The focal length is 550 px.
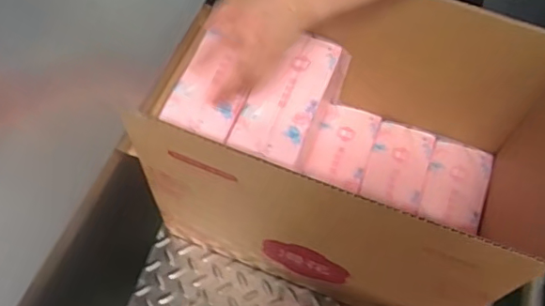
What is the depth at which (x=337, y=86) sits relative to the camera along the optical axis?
788 millimetres

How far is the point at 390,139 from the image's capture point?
2.712 ft

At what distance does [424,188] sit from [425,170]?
0.029 metres

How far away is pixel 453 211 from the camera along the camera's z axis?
2.534 feet

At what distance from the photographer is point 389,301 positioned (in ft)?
2.496

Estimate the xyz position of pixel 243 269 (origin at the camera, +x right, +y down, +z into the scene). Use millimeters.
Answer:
(-45, 182, 860)

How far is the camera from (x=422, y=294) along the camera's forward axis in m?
0.699

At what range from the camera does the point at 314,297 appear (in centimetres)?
84.8

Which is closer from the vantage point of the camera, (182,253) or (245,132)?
(245,132)

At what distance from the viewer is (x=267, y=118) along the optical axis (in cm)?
68.3

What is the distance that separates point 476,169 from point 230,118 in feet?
1.222

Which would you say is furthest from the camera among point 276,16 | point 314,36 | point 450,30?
point 314,36

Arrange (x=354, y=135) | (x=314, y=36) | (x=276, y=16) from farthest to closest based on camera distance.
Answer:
(x=354, y=135) → (x=314, y=36) → (x=276, y=16)

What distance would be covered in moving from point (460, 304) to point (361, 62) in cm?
35.2

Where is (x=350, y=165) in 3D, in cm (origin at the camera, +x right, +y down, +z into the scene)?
(11.2, 1.8, 80.1)

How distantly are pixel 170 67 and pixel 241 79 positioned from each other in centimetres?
15.4

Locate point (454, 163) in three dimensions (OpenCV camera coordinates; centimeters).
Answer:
(26.5, 1.6, 80.7)

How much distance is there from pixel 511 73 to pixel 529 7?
0.903m

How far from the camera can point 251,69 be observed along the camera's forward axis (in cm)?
58.5

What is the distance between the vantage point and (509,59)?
653 mm

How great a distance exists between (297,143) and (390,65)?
20.4 centimetres

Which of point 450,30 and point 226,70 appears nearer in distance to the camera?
point 226,70
